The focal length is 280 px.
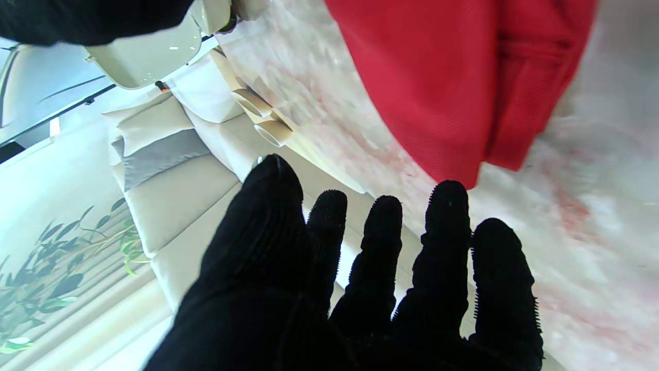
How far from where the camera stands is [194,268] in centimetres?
48.4

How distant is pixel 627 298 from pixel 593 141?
122mm

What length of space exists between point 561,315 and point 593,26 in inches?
9.90

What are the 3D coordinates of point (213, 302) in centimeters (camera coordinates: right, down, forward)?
(-2.3, 2.1, 5.3)

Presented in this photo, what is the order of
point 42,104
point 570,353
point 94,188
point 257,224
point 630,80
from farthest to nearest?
point 42,104 → point 94,188 → point 570,353 → point 630,80 → point 257,224

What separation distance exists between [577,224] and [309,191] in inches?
17.07

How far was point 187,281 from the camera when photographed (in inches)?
18.47

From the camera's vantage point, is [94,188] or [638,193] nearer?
[638,193]

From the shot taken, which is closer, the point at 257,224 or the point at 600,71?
the point at 257,224

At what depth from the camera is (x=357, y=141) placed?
38.9cm

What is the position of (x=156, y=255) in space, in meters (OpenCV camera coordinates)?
(-0.318, 0.118, 0.503)

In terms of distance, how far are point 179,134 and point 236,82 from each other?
25.7cm

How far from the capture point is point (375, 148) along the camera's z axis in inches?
14.09

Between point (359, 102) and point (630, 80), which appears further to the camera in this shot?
point (359, 102)

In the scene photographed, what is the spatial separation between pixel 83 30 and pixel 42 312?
61.0 centimetres

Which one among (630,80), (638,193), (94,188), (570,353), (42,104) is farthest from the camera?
(42,104)

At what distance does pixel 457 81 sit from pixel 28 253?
808mm

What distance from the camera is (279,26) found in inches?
14.57

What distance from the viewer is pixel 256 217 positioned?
0.219 feet

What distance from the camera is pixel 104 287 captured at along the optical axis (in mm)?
483

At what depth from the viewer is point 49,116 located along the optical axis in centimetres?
133.7

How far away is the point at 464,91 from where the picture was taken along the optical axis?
18.5cm

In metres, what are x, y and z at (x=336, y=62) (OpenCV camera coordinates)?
(0.004, -0.139, 0.307)
